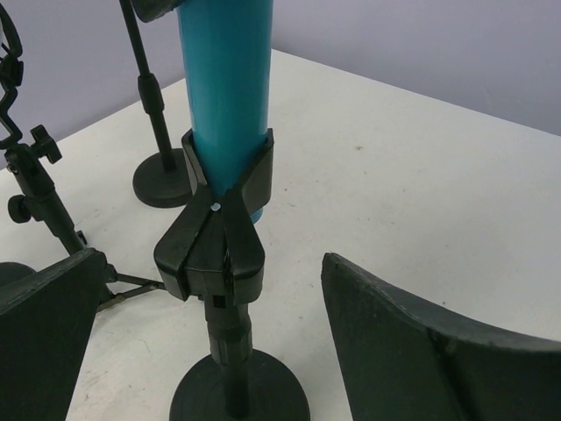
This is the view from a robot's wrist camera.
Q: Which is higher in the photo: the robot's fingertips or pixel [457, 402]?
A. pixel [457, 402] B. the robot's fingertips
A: B. the robot's fingertips
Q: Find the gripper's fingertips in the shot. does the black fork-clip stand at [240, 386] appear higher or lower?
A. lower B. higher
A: A. lower
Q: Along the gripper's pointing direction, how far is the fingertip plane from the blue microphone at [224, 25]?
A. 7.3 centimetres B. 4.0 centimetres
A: B. 4.0 centimetres
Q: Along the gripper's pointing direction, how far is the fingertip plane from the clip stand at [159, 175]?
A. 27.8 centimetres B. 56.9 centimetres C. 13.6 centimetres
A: A. 27.8 centimetres
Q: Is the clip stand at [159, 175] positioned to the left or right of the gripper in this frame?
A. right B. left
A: B. left
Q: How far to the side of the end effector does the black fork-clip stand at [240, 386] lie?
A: 1.6 centimetres right
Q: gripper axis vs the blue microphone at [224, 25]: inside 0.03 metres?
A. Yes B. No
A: B. No
